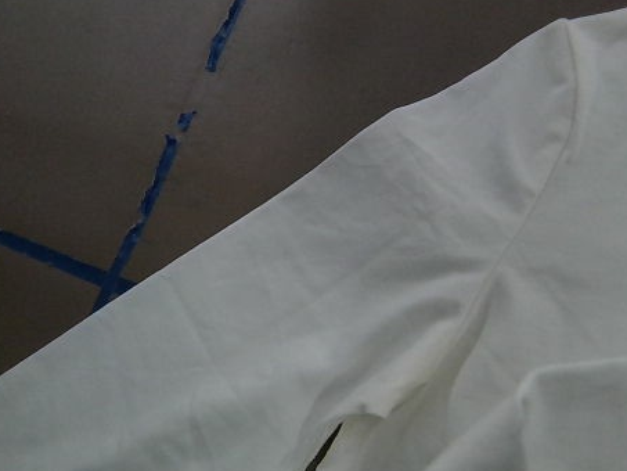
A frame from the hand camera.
1. Camera-to-point at [349, 455] range?
The camera is 12 inches from the point at [349, 455].
2. The point at [111, 108] — depth?
Somewhere near 17 inches.
3. Check the photo: how much farther is the point at [457, 83] than the point at [515, 319]?
2 inches, approximately.
4. What's the range from the camera to the point at [100, 401]?
The depth is 14 inches.
5. i need the depth for the point at [129, 89]
Its depth is about 17 inches.
6. Estimate the real-world distance between the point at [457, 83] and the point at [129, 89].
~8 inches
7. In this picture, how far from the camera is the point at [265, 406]?
Maybe 13 inches.
8. In three-dimensional space, how far apart are the point at [349, 455] and the point at [515, 319]?
I'd say 4 inches.
